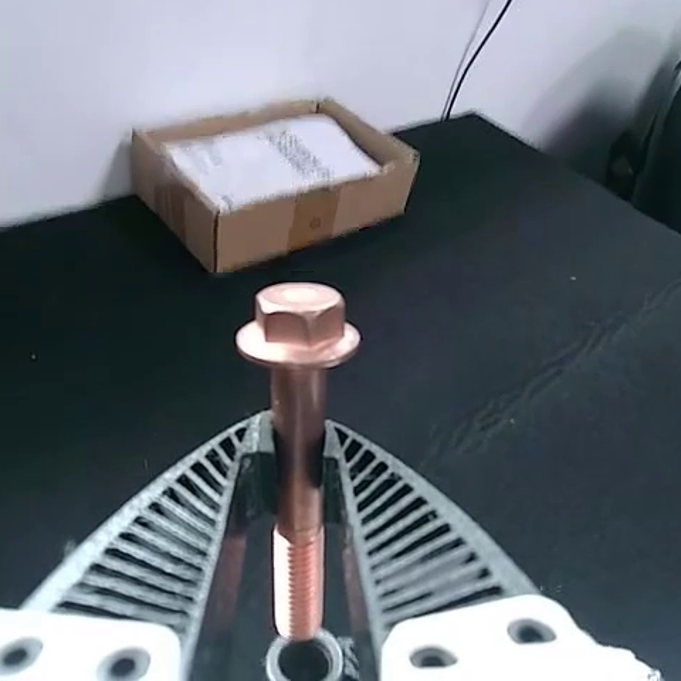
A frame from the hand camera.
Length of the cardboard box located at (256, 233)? 8.0 inches.
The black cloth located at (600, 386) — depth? 16.8 inches.
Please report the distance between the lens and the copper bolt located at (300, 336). 4.4 inches.
